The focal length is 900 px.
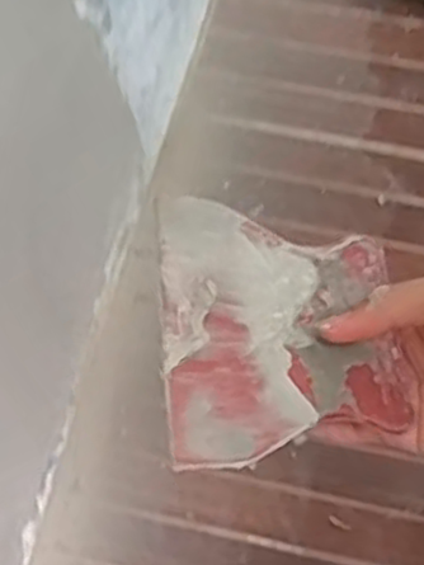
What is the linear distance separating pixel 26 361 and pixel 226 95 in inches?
11.72

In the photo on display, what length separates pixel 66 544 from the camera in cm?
61.5

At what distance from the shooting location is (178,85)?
29.27 inches

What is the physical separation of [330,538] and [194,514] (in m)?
0.10

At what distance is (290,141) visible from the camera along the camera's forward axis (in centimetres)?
72.4

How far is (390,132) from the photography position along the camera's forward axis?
0.71 meters

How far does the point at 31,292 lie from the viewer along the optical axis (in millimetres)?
556

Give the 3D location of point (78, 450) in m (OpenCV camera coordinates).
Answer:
(-0.095, 0.119, 0.639)

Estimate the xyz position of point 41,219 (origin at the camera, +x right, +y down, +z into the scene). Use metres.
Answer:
(-0.101, -0.037, 0.552)

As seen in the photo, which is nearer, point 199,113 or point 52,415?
point 52,415

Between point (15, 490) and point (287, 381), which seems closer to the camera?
point (287, 381)

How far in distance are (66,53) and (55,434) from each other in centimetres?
24.9

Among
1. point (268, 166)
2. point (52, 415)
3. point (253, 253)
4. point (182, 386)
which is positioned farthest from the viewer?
point (268, 166)

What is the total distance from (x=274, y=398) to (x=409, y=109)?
0.42 meters

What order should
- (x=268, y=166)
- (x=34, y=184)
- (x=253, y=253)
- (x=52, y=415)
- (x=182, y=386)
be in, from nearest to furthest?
(x=182, y=386) → (x=253, y=253) → (x=34, y=184) → (x=52, y=415) → (x=268, y=166)

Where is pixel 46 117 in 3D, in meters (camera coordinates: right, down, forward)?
(-0.094, -0.093, 0.536)

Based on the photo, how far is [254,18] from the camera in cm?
76.9

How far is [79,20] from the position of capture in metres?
0.56

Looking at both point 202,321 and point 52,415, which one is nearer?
point 202,321

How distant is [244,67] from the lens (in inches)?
29.70

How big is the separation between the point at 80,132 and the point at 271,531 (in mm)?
290

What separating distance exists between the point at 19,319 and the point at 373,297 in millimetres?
251

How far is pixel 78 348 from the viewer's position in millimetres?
646
